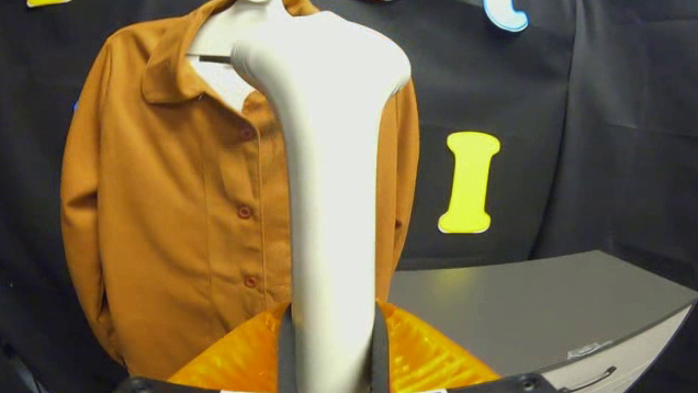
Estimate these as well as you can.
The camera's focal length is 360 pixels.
Can you tell me which is farther away, the garment steamer at <329, 202> or the grey cabinet at <538, 312>?
It's the grey cabinet.
I'd like the distance from the camera to pixel <418, 36>.
It's about 31.9 inches away.
Along the viewing direction, how far away is the shirt at <176, 202>?
Close to 14.6 inches.
Camera-to-pixel <499, 229> range?
About 39.1 inches.
From this vantage point, how far off is pixel <96, 322>?
Somewhere near 14.7 inches.
How far from the shirt at <176, 202> is the grey cabinet at <538, 312>?
19.4 inches
Figure out whether pixel <41, 90> or pixel <134, 66> is nearer the camera.
That would be pixel <134, 66>.
